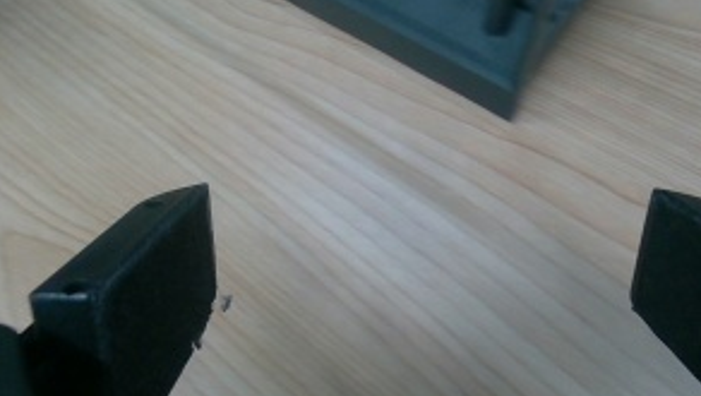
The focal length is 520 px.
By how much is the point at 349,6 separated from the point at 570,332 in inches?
5.20

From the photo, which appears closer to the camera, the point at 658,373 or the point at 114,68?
the point at 658,373

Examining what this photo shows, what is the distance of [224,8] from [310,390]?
0.16 meters

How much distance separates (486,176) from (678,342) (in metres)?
0.08

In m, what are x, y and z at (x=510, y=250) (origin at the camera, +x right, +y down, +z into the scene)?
(0.045, 0.015, 0.146)

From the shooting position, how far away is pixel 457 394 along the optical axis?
12.6cm

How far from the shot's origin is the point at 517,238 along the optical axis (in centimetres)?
14.8

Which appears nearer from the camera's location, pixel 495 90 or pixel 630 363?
pixel 630 363

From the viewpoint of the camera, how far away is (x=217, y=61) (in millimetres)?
198

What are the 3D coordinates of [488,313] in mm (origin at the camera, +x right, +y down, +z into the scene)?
(37, 30, 137)

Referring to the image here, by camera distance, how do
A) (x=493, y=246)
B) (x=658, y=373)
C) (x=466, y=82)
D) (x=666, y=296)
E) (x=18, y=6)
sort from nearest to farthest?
(x=666, y=296), (x=658, y=373), (x=493, y=246), (x=466, y=82), (x=18, y=6)

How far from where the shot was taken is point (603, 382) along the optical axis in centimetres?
12.5

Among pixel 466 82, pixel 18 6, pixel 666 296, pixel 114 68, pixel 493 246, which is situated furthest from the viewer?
pixel 18 6

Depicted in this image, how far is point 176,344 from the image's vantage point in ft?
0.27

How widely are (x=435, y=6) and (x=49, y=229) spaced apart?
145 millimetres

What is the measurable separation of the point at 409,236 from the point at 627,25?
12.4cm

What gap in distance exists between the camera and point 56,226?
0.16m

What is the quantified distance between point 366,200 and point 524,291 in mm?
53

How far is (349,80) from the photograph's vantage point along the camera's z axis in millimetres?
187

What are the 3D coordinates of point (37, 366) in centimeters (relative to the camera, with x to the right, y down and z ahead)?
(-3.8, 2.0, 6.4)

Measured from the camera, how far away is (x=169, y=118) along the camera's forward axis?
18.4cm

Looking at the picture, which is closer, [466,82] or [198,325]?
[198,325]

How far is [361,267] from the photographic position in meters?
0.15
